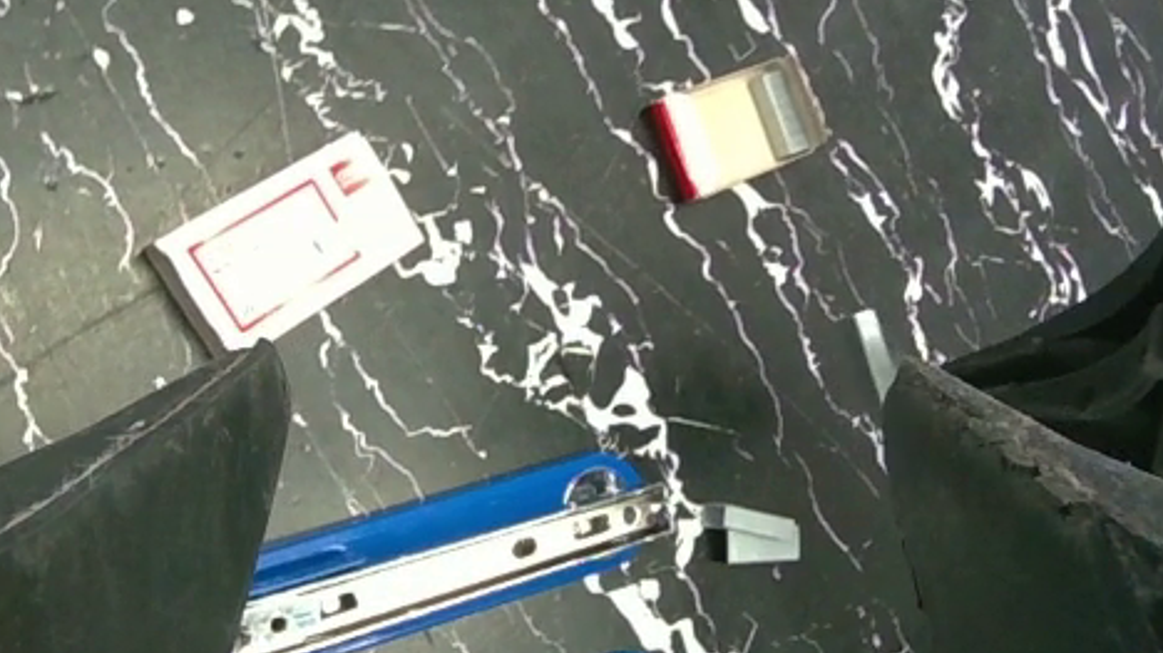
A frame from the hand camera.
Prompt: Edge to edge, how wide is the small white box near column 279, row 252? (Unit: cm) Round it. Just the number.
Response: 4

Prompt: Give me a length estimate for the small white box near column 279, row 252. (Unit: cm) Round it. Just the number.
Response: 7

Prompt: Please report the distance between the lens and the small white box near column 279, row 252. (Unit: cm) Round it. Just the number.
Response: 29

